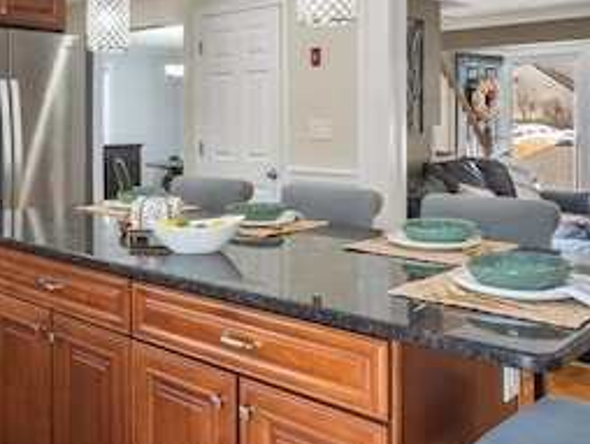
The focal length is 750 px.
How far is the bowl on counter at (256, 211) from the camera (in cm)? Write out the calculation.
Opposite edges: (228, 210), (284, 211)
Actual size ~ 19.4 cm
Size in pixels = sqrt((284 - 228)**2 + (211 - 210)**2) = 56 px
Depth = focal length * actual size / size in pixels = 750 * 19.4 / 56 = 259.8 cm
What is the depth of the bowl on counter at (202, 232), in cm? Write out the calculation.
Opposite edges: (150, 230), (240, 225)
Actual size ~ 25.0 cm
Size in pixels = sqrt((240 - 150)**2 + (230 - 225)**2) = 90 px
Depth = focal length * actual size / size in pixels = 750 * 25.0 / 90 = 208.3 cm
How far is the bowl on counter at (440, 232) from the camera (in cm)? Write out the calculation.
Opposite edges: (402, 230), (477, 230)
Actual size ~ 21.2 cm
Size in pixels = 477 - 402 = 75 px
Depth = focal length * actual size / size in pixels = 750 * 21.2 / 75 = 212.0 cm
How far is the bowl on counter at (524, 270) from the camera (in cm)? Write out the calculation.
Opposite edges: (466, 267), (570, 272)
Actual size ~ 21.6 cm
Size in pixels = sqrt((570 - 466)**2 + (272 - 267)**2) = 104 px
Depth = focal length * actual size / size in pixels = 750 * 21.6 / 104 = 155.8 cm
